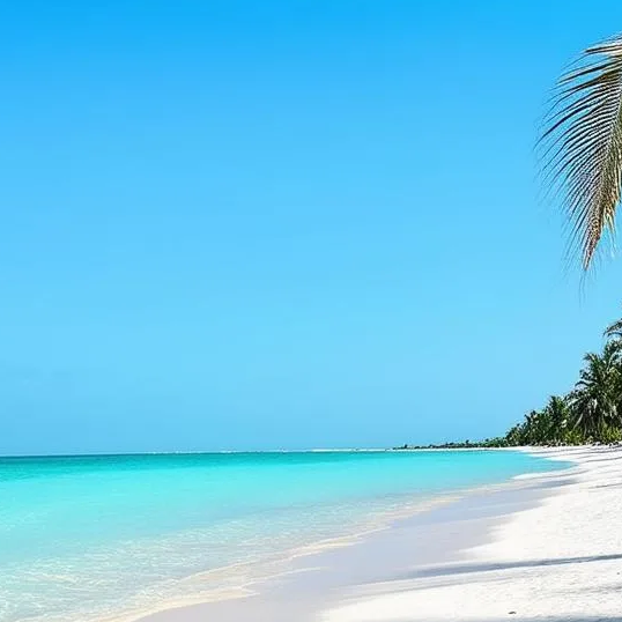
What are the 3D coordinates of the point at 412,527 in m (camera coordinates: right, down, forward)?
(1.60, 3.42, 15.72)

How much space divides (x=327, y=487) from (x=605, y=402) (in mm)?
42504

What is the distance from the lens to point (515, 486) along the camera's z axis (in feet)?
91.1

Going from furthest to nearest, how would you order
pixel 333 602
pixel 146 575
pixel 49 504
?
pixel 49 504 > pixel 146 575 > pixel 333 602

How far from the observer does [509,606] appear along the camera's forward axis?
676 centimetres

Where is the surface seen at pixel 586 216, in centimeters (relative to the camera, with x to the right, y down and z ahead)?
(191, -65, 695)

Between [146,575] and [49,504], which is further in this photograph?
[49,504]

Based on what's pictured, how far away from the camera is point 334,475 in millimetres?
50957

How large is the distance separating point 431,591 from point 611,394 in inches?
2626

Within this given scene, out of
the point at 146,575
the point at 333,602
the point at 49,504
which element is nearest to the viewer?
the point at 333,602

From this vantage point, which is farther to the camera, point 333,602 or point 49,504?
point 49,504

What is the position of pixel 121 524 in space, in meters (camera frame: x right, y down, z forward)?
(-3.77, 4.28, 20.26)

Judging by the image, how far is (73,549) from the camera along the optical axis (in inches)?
601

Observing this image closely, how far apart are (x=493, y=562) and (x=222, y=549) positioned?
5559 millimetres

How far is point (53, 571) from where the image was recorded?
12.4m

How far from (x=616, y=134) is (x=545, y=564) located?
160 inches

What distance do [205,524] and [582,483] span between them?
10.2 meters

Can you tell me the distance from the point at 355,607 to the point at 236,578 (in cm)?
329

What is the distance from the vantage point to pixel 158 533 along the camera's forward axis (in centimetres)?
1767

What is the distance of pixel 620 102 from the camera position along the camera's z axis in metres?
6.99

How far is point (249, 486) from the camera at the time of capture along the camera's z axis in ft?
130

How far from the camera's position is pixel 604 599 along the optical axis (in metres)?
6.63
